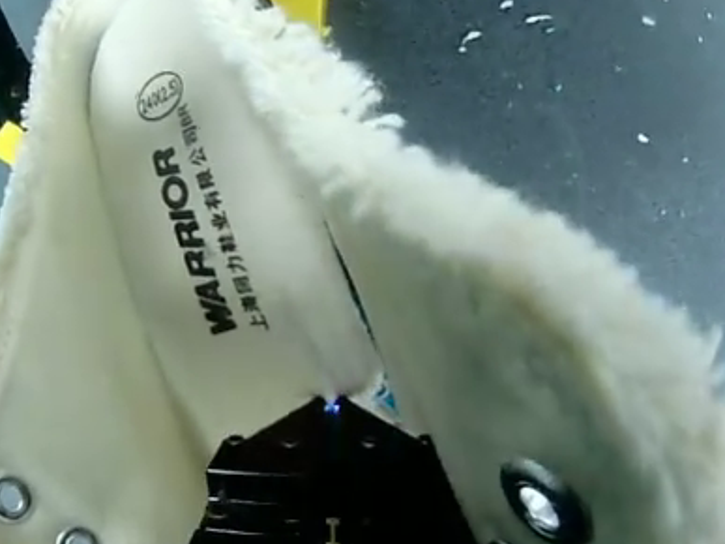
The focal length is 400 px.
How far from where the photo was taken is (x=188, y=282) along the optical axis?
9.6cm

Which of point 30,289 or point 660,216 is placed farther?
point 660,216

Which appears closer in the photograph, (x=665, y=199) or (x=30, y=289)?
(x=30, y=289)

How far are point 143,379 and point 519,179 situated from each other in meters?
0.12

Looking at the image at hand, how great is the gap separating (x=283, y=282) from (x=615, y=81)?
0.10 metres

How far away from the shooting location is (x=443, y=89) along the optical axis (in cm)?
9.5

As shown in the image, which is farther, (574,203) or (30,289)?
(574,203)

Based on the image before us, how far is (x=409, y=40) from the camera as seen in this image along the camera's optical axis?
0.305ft

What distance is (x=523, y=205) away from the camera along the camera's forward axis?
97mm

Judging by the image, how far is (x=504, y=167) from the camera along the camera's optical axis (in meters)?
0.10

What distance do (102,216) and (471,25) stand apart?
11.4 centimetres

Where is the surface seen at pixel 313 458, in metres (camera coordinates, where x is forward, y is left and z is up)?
(0.078, 0.010, -0.040)

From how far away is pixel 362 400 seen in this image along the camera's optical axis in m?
0.10

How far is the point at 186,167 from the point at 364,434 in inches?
3.04

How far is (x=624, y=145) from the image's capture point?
88 millimetres

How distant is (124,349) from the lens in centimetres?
9.1

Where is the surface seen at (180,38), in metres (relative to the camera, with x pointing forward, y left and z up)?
(0.077, 0.043, 0.057)

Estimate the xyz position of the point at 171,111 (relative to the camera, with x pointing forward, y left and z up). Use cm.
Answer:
(8.4, 4.6, 4.0)

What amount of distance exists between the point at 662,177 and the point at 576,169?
0.03 m

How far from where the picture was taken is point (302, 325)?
0.312 feet

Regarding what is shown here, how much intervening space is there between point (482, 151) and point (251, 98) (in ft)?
0.19
